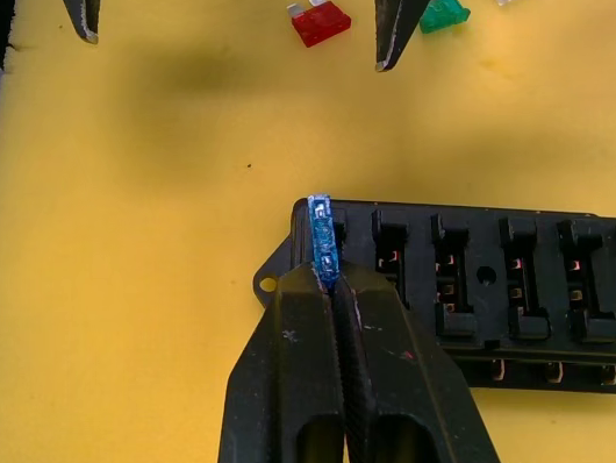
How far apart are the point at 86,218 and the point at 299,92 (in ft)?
0.266

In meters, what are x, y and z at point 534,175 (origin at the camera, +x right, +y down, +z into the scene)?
(0.078, -0.019, 0.157)

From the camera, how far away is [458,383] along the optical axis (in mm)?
65

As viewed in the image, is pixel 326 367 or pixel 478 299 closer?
pixel 326 367

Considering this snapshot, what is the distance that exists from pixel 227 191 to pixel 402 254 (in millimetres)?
60

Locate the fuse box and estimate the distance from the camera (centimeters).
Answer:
[495, 290], 11.0 centimeters

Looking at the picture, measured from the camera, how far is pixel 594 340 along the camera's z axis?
0.347ft

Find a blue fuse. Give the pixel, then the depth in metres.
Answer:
[321,239], 0.103 metres

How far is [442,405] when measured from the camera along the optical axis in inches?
2.40

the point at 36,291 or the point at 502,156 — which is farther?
the point at 502,156

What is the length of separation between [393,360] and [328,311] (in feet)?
0.047

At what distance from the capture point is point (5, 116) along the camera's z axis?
0.470 feet

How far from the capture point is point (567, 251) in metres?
0.114

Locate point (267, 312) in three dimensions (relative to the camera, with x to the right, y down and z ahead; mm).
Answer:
(-7, 14, 78)

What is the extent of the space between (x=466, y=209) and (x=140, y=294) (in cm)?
9.4

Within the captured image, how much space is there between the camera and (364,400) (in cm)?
6.1

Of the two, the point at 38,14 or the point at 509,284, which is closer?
the point at 509,284

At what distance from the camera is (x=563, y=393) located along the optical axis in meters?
0.134

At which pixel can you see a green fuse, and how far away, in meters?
(443, 12), 0.164 meters

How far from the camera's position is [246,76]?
0.510ft
